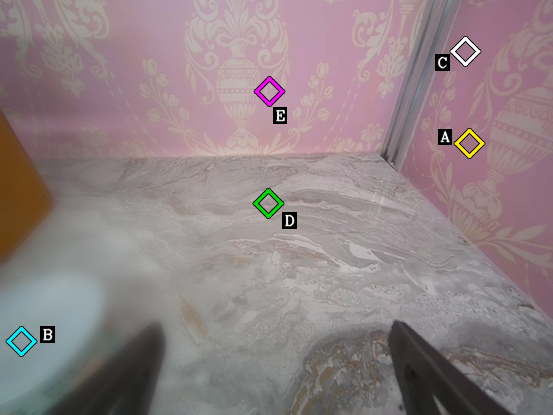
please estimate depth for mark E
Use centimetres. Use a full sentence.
The distance between the lens and mark E is 42.1 cm.
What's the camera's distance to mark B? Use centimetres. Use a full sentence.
The range from the camera to mark B is 11.7 cm.
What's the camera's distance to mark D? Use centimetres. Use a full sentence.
From where the picture was taken, mark D is about 33.6 cm away.
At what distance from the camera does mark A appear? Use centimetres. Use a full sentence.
In camera coordinates, mark A has a depth of 35.3 cm.
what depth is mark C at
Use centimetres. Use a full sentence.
Relative to the camera, mark C sits at a depth of 35.2 cm.
